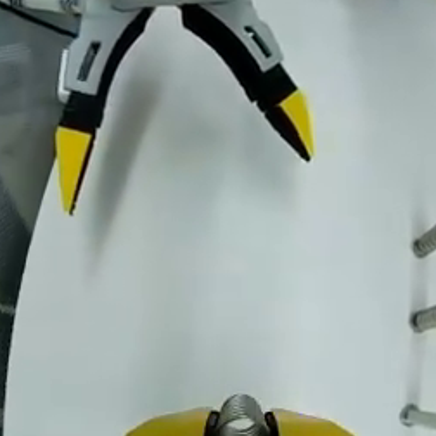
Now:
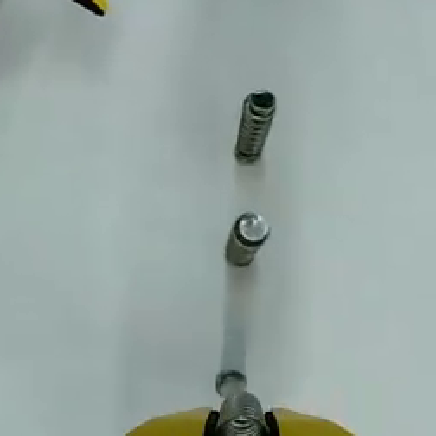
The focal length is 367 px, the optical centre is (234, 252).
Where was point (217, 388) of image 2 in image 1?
[394, 425]
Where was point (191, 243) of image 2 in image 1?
[379, 320]
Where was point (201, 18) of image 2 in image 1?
[362, 130]
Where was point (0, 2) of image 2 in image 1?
[165, 73]
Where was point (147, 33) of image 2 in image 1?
[324, 139]
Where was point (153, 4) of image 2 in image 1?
[321, 109]
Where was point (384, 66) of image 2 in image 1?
out of view
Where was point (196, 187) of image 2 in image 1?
[380, 278]
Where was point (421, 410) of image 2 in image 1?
out of view
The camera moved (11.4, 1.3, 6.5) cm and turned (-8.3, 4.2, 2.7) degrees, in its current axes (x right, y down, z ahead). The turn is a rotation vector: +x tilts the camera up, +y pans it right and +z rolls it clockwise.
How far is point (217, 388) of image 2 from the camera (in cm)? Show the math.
Same point in image 1: (394, 425)
Lens distortion: too large to triangulate
Estimated depth ≈ 18.9 cm
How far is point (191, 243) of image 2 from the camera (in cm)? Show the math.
Same point in image 1: (379, 320)
Lens distortion: too large to triangulate
Estimated depth ≈ 20.2 cm
